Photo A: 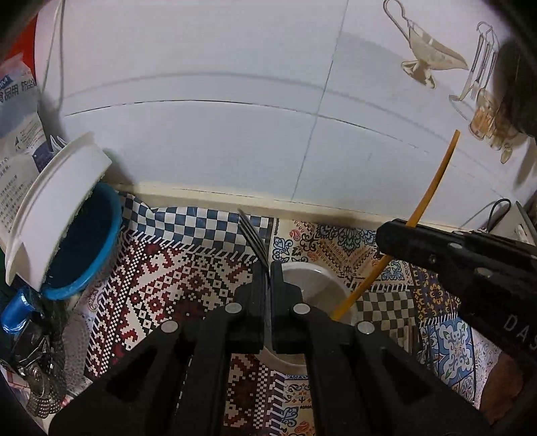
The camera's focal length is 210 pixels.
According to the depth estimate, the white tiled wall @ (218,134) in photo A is 21.0 centimeters from the camera.
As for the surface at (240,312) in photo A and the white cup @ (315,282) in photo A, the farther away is the white cup @ (315,282) in photo A.
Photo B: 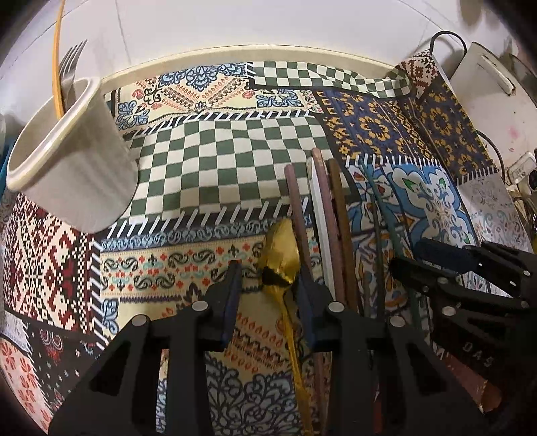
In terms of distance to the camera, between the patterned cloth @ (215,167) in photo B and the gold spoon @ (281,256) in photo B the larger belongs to the patterned cloth.
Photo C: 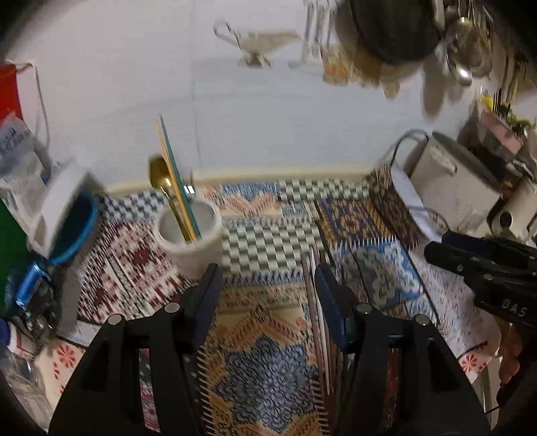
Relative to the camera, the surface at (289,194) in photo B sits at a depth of 15.3 centimeters.
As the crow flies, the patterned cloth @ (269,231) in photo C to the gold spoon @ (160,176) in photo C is 20.3 centimeters.
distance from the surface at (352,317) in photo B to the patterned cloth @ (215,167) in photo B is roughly 13.9 centimeters
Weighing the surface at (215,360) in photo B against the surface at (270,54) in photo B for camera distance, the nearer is the surface at (215,360) in photo B.
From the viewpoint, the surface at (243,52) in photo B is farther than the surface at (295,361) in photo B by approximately 8.9 centimeters.
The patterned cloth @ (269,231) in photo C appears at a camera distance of 36.2 centimeters.
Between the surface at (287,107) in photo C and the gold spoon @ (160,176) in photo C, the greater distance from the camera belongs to the surface at (287,107) in photo C.
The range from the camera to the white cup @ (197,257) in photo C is 24.0 centimeters.
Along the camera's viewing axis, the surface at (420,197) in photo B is 16.6 centimeters out.
